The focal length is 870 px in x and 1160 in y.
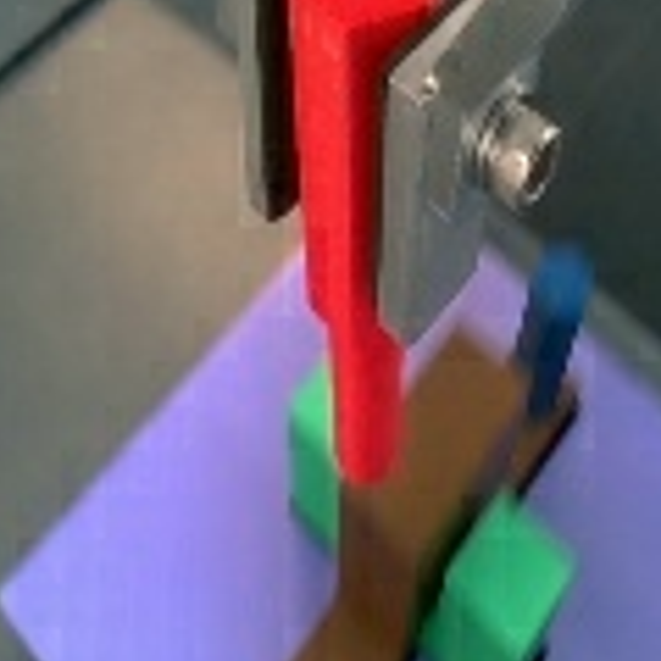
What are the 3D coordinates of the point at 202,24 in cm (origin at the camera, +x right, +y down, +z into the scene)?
(-7.9, -14.1, 54.4)

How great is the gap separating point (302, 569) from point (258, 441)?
0.154 ft

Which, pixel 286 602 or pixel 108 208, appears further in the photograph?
pixel 108 208

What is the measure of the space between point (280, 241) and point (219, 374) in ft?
0.374

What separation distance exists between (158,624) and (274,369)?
9.6 centimetres

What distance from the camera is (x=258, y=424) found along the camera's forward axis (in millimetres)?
361

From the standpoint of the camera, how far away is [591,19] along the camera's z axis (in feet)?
1.302

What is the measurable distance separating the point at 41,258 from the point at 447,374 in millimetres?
273

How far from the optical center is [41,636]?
1.048ft

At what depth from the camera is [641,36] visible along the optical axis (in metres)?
0.381

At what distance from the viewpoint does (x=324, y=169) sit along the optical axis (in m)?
0.138

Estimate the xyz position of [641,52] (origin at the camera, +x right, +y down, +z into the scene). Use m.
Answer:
(0.135, -0.090, 0.385)

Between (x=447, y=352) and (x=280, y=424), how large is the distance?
0.336ft

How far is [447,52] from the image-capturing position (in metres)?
0.114

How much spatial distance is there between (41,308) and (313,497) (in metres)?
0.201

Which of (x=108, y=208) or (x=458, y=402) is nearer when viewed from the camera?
(x=458, y=402)

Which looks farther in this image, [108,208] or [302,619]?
[108,208]

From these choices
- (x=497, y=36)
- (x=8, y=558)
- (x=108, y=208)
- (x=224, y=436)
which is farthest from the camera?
(x=108, y=208)

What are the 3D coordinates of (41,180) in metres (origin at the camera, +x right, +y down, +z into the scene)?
(-0.163, -0.063, 0.489)

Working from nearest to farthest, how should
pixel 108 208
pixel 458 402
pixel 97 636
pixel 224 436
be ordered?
pixel 458 402 → pixel 97 636 → pixel 224 436 → pixel 108 208

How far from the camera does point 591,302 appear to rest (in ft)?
1.506

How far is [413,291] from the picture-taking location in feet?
0.443

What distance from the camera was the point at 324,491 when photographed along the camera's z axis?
0.313 metres
